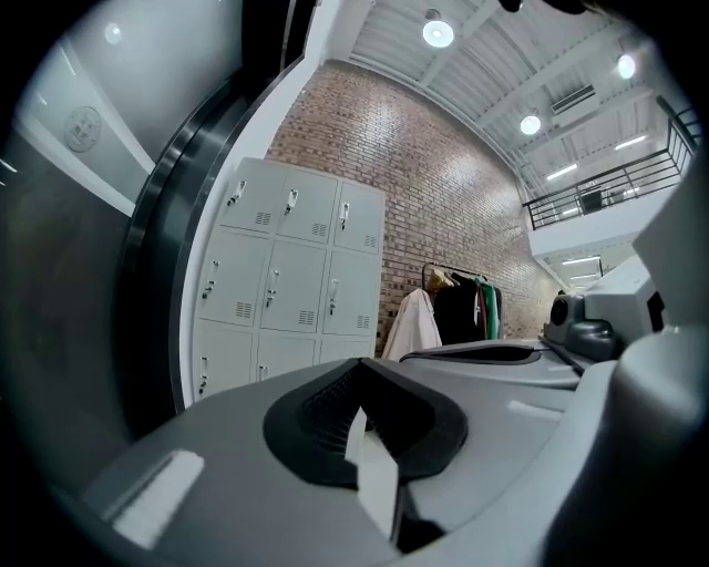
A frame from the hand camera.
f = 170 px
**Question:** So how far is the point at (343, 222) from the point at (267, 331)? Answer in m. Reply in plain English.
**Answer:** The Euclidean distance from the point at (343, 222) to the point at (267, 331) measures 0.67 metres.

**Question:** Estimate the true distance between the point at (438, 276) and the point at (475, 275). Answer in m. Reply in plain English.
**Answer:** Between the point at (438, 276) and the point at (475, 275), the distance is 1.04 metres.

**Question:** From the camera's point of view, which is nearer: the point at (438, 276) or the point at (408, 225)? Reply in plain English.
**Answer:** Of the point at (438, 276) and the point at (408, 225), the shallower in depth is the point at (438, 276).

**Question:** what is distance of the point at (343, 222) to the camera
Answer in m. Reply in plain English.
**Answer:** From the viewpoint of this photo, the point at (343, 222) is 0.88 metres away.

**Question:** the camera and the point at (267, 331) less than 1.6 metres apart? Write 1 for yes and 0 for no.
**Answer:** 1

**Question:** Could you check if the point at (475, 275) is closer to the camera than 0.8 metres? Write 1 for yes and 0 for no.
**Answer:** 0

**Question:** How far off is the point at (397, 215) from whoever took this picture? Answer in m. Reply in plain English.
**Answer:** In this image, the depth of the point at (397, 215) is roughly 1.53 metres.

